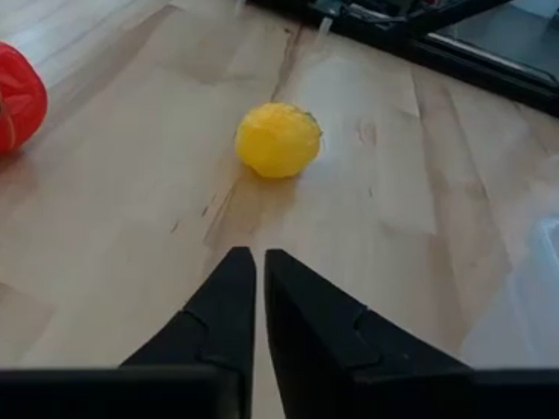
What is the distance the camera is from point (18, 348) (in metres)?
0.171

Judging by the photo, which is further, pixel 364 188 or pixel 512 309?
pixel 364 188

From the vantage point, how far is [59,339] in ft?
0.593

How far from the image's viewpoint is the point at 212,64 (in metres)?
0.420

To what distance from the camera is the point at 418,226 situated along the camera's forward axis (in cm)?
33.6

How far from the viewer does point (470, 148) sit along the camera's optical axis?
0.472m

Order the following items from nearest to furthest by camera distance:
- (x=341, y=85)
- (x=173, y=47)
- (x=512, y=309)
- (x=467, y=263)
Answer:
(x=512, y=309) < (x=467, y=263) < (x=173, y=47) < (x=341, y=85)

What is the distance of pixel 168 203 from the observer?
26.2 centimetres

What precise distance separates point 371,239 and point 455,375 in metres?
0.270

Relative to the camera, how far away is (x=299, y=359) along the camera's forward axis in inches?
3.13

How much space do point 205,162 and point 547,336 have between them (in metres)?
0.200

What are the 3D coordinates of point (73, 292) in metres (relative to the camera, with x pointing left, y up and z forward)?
(0.087, -0.035, 0.199)

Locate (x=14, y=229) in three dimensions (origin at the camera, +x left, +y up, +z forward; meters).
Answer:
(0.121, -0.009, 0.211)

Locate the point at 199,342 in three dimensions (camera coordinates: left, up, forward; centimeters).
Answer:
(1.1, -1.8, 6.5)

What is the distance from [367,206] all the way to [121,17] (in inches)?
11.22

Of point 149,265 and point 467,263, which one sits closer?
point 149,265

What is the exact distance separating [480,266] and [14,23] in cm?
37.9

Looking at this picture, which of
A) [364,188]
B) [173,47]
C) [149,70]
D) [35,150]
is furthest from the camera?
[173,47]

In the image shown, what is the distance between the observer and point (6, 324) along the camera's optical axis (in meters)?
0.176

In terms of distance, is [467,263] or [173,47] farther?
[173,47]

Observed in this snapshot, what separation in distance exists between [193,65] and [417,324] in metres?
0.271

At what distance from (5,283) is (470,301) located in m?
0.244

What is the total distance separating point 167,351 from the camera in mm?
62
